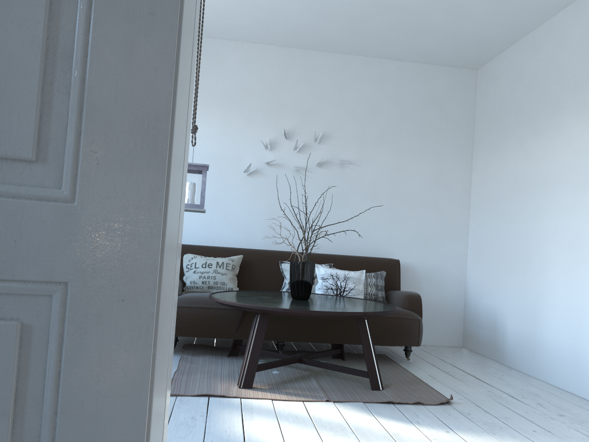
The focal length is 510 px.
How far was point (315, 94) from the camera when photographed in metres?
4.97

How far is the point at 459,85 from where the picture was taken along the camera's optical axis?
17.0 ft

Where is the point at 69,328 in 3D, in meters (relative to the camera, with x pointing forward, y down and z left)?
(0.73, 0.14, 0.32)

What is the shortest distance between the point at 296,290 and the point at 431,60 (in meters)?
2.92

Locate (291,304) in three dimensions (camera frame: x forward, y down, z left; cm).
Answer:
(323, 47, 2)

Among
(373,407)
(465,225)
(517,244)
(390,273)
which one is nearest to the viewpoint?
(373,407)

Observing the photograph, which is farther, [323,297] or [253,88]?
[253,88]

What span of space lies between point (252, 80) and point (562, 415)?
372cm

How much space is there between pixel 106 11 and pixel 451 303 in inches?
190

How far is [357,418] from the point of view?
263cm

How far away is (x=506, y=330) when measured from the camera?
4.33m

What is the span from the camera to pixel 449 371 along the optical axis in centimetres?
391

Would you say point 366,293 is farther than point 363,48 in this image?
No

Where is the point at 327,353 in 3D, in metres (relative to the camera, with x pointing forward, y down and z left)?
(3.84, 0.93, -0.25)

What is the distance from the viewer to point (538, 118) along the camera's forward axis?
410 centimetres

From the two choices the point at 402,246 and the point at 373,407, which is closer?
the point at 373,407

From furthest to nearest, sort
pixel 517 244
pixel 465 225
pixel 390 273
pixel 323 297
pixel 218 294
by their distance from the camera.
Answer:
pixel 465 225 → pixel 390 273 → pixel 517 244 → pixel 323 297 → pixel 218 294

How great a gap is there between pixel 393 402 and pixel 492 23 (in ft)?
10.3

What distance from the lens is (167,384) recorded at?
1087 millimetres

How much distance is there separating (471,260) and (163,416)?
4488 millimetres

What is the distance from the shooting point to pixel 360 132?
502 cm

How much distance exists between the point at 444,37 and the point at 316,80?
48.4 inches

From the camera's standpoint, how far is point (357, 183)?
500 centimetres
